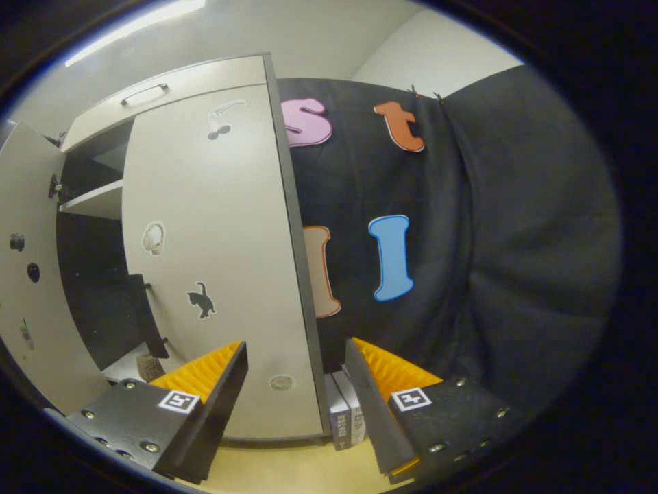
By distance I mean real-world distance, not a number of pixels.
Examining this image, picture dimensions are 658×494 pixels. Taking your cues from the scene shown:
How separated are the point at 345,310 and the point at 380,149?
0.615 metres

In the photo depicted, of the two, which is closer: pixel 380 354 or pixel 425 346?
pixel 380 354

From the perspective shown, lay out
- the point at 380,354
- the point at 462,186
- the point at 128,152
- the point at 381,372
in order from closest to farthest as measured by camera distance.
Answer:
1. the point at 381,372
2. the point at 380,354
3. the point at 128,152
4. the point at 462,186

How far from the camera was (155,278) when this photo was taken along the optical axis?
222 mm

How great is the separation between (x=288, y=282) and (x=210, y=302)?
108 mm

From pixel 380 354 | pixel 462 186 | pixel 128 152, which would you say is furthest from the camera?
pixel 462 186

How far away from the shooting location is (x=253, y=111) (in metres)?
0.261

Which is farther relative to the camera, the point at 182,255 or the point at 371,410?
the point at 182,255

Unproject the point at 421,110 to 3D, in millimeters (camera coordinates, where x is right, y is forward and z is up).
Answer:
(448, 750, 688)

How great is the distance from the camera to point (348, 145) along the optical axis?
2.131ft

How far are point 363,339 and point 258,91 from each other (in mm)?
819

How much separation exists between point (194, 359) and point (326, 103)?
905 mm

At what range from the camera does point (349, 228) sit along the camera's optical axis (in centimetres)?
65.5

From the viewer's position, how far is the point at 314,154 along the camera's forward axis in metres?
0.620

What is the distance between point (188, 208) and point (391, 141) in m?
0.711

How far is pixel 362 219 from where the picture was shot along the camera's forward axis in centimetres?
66.5

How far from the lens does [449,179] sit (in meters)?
0.724

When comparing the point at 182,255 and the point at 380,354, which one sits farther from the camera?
the point at 182,255

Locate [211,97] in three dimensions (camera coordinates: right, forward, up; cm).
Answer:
(-17.8, 24.4, 28.6)

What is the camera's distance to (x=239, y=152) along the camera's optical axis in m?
0.254

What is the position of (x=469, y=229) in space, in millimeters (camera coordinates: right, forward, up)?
(570, 754, 81)

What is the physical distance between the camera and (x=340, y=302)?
66.2 centimetres

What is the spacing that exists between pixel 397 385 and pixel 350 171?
0.661 m
